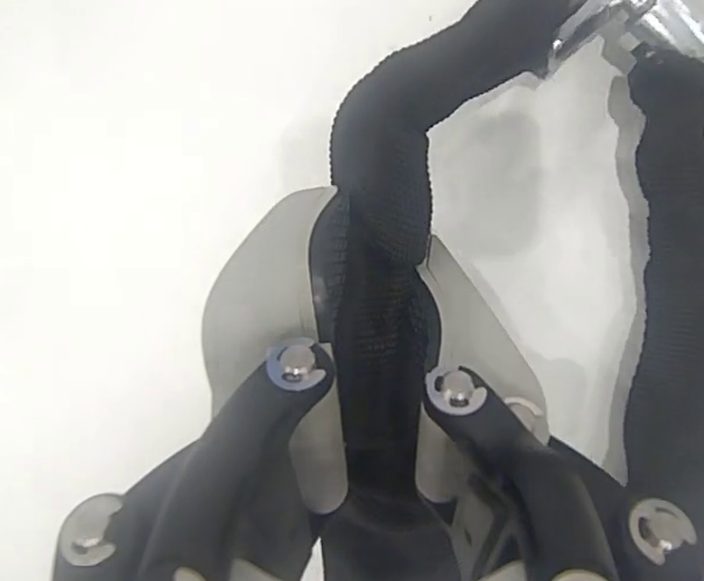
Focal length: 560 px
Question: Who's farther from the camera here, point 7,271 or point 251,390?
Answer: point 7,271

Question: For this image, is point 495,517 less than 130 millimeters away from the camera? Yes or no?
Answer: yes

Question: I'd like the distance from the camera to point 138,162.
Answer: about 169 millimeters

